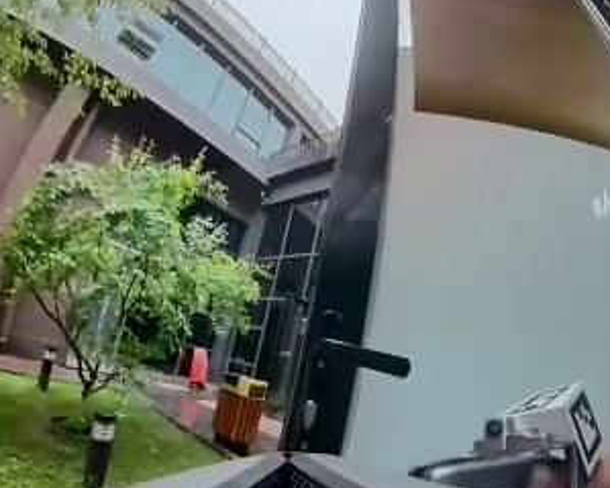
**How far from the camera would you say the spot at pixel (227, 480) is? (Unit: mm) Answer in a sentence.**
I'd estimate 73 mm.

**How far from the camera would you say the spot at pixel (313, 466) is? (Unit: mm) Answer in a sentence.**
I'd estimate 83 mm.

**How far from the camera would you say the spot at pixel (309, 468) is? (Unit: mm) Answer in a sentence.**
I'd estimate 82 mm.

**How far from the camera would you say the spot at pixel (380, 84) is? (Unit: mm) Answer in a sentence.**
I'd estimate 478 mm.

